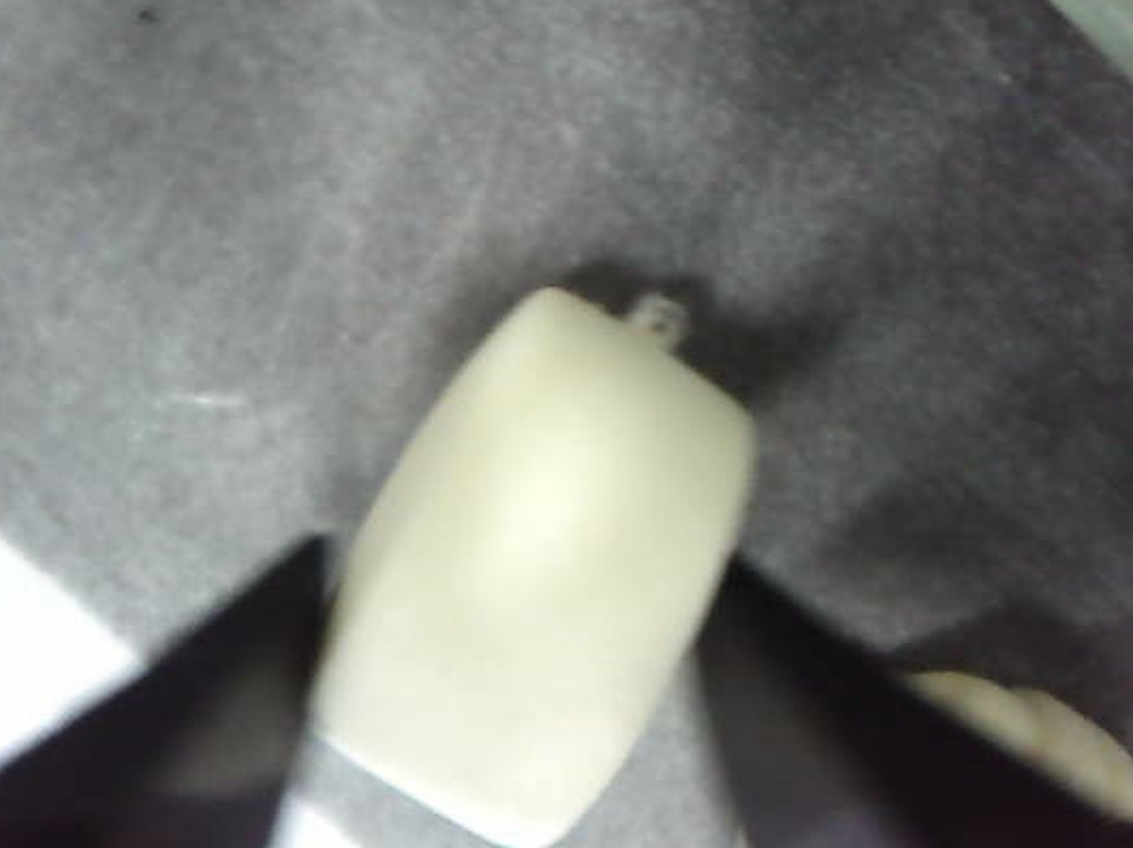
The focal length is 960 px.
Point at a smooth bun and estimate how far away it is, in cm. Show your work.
Pixel: (541, 560)
Opposite edges: (404, 793), (669, 351)
Apparent span = sqrt((669 - 404)^2 + (793 - 351)^2) = 515 px
Actual span ≈ 5.4 cm
Depth = focal length * actual span / apparent span = 960 * 5.4 / 515 = 10.1 cm
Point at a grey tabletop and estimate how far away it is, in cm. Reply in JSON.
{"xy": [229, 146], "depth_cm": 12.8}
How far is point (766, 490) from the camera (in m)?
0.127
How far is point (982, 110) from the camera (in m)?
0.113
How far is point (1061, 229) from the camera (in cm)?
11.4
